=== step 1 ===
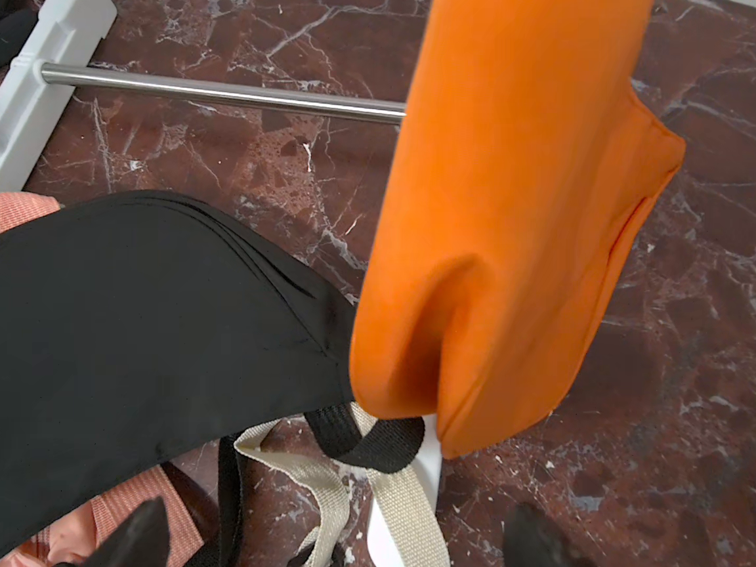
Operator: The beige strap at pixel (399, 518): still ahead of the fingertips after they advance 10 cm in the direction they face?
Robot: nope
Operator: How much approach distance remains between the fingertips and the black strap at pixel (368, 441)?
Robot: 9.1 cm
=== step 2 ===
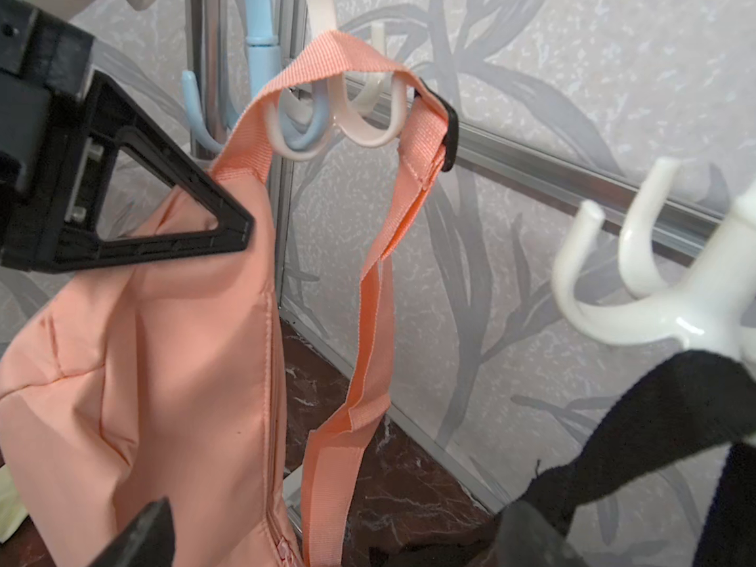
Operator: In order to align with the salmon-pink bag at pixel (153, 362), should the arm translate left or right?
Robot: left
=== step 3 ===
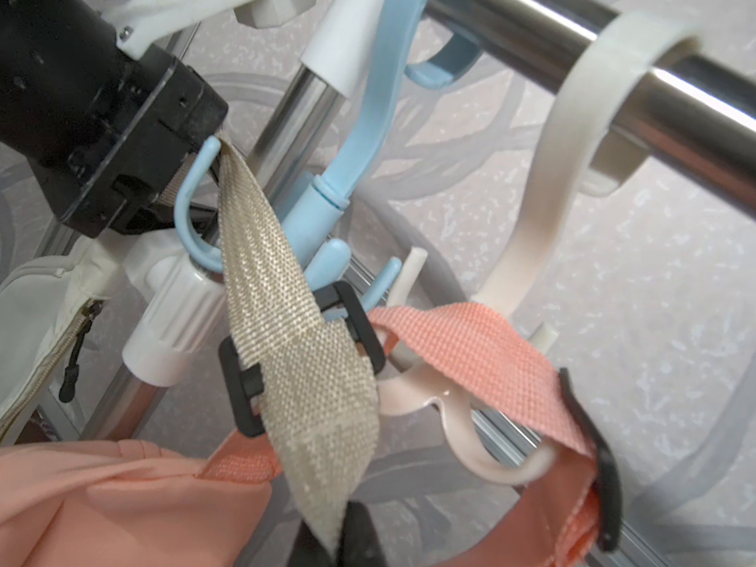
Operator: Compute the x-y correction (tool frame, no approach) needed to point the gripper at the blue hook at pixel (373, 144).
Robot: 1.1 cm right / 5.9 cm up
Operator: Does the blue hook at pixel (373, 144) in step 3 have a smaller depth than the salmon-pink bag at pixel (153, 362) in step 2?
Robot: yep
